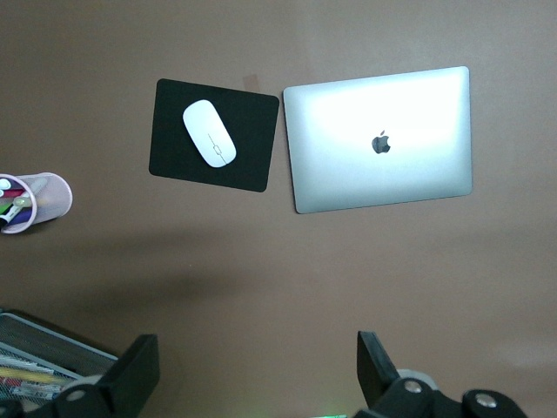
Q1. What distance separates point column 289, row 225 from the camera, in metres?
A1. 0.597 m

Q2. Tell me if point column 241, row 59 is beyond 0.9 m from the camera. True or false?
A2. false

Q3. Work out how far point column 459, row 15 is from the camera's viewpoint. Use metres.
A3. 0.532 m

Q4. Say the depth of point column 325, row 269. Use metres.
A4. 0.610 m

Q5. distance from camera to point column 354, row 37, in metres?
A5. 0.542 m

Q6. How far from the camera would you say point column 48, row 42 is, in metres?
A6. 0.552 m

